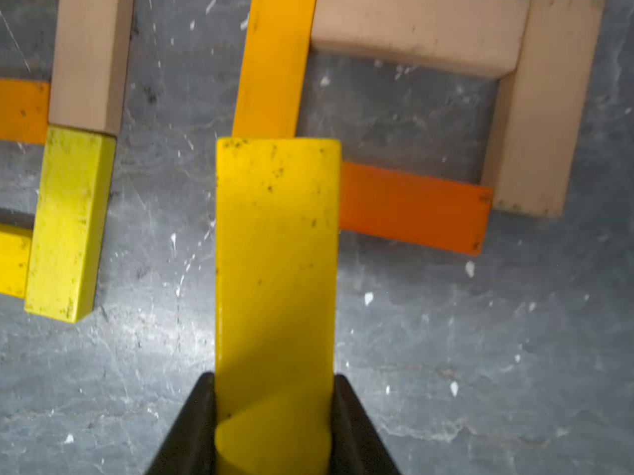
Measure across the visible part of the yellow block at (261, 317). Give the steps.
Real size ≈ 2.8 cm
Edge pixels: (216, 317), (334, 318)
Size in the image = √((334 - 216)² + (318 - 317)²) = 118 px
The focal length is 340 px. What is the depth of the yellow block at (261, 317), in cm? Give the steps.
Distance = focal length · real size / size in the image = 340 · 2.8 / 118 = 8.1 cm
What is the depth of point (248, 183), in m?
0.078
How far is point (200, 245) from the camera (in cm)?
17.6
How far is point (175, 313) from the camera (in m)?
0.179
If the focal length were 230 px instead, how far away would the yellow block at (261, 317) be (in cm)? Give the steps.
Distance = focal length · real size / size in the image = 230 · 2.8 / 118 = 5.5 cm
